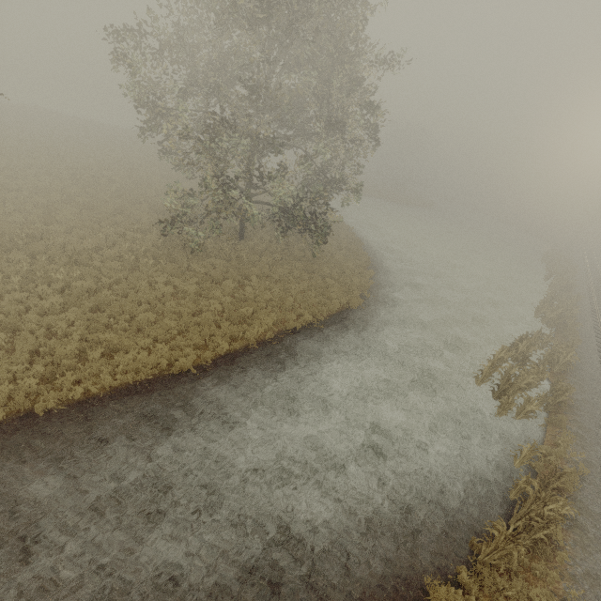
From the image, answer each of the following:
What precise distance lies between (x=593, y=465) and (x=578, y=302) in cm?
2443

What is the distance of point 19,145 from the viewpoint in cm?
2550

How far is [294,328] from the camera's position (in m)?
15.1

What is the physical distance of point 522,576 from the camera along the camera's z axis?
8.13 metres

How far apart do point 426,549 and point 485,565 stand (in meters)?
1.55

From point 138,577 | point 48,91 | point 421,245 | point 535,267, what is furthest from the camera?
point 48,91

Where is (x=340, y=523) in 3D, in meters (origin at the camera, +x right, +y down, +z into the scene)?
(1.11, 6.21, 8.37)

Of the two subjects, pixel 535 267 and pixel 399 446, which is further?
pixel 535 267

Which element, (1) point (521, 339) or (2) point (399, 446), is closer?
(2) point (399, 446)

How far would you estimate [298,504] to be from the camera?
851 centimetres

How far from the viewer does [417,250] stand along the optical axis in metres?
32.7

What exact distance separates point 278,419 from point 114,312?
7.87 metres

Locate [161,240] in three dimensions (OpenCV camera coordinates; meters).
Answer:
(-8.30, -3.55, 17.88)

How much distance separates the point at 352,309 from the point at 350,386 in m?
6.16

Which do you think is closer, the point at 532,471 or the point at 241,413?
the point at 241,413

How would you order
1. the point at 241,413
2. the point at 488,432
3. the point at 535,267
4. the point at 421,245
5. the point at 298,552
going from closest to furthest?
1. the point at 298,552
2. the point at 241,413
3. the point at 488,432
4. the point at 421,245
5. the point at 535,267

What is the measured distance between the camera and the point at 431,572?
7.88 meters

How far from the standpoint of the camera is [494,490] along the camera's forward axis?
10.4 meters

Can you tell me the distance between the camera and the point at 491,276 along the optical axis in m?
31.9
